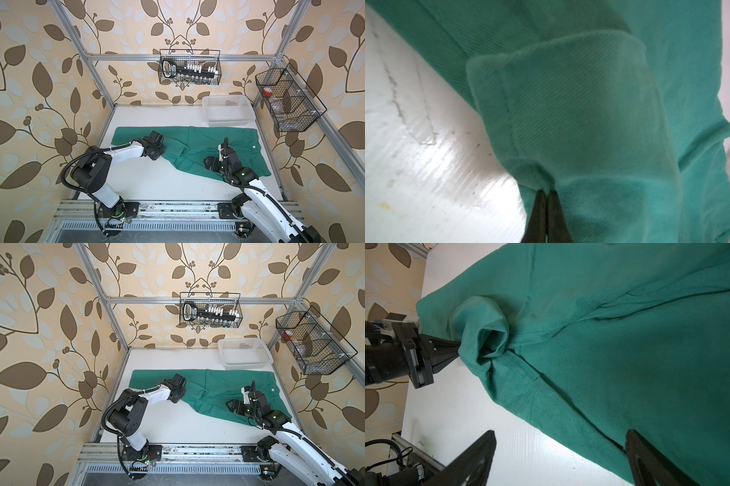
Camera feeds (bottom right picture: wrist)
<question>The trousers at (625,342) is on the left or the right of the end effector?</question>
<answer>Right.</answer>
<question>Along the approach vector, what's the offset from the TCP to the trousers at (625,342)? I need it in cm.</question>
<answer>9.7 centimeters.</answer>
